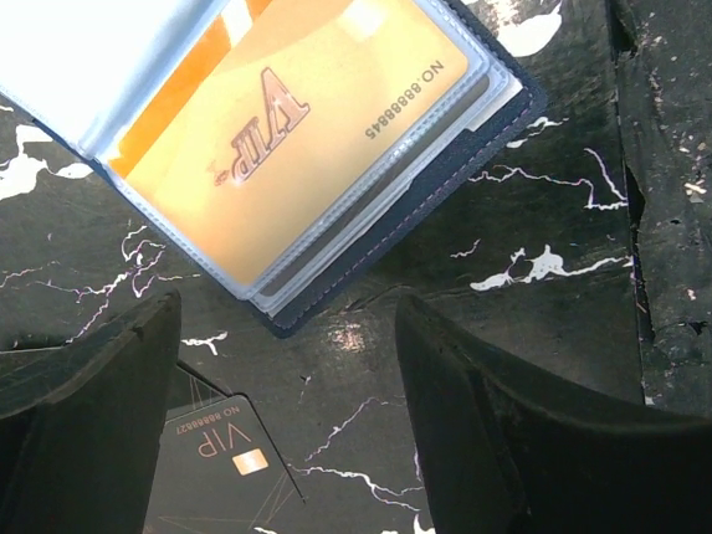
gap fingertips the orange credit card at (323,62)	0.065 m
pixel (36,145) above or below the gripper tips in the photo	above
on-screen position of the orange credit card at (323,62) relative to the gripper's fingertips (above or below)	above
